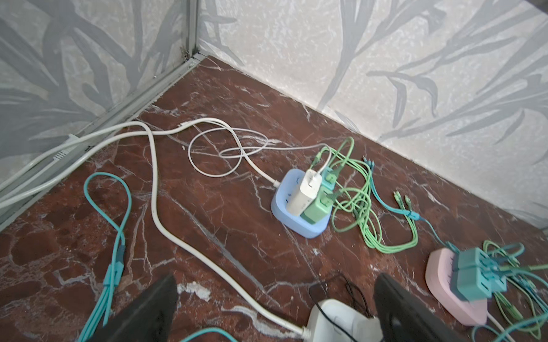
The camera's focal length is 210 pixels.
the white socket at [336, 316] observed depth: 27 centimeters
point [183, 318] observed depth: 25 centimeters
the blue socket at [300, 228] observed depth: 34 centimeters
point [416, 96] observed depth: 52 centimeters
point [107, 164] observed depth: 31 centimeters
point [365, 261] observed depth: 37 centimeters
